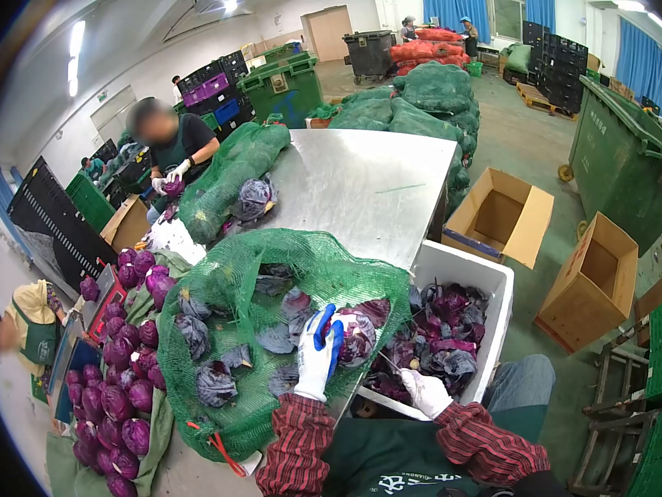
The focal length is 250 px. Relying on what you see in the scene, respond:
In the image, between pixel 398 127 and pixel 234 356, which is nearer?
pixel 234 356

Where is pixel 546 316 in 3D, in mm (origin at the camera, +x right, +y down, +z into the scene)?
(1143, 351, 955)

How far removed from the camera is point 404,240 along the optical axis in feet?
2.154

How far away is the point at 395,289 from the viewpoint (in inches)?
21.90

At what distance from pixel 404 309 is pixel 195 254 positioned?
79.2 cm

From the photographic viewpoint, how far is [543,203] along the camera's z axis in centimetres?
91.3

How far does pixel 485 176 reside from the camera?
3.862 ft

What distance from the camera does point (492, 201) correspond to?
4.424ft

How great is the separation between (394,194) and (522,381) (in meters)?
0.646

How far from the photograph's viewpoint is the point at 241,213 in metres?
0.829

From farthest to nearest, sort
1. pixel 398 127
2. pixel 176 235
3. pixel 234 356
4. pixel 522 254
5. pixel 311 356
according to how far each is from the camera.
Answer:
pixel 398 127, pixel 176 235, pixel 522 254, pixel 234 356, pixel 311 356

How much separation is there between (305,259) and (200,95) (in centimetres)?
344.7

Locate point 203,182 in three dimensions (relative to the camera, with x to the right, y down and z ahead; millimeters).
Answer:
(-655, -336, 1149)

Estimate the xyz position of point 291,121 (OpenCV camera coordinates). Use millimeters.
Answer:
(-423, -1265, 2301)

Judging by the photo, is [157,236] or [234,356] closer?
[234,356]

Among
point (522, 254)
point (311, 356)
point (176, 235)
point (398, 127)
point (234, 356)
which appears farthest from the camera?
point (398, 127)

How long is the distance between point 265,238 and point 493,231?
1660mm

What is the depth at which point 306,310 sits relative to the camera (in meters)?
0.553

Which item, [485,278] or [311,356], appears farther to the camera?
[485,278]

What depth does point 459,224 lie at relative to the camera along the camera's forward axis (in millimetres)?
1050

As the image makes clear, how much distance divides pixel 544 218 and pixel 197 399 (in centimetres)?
146.1

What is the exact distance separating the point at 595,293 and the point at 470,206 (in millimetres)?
786

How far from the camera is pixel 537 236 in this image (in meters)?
0.836
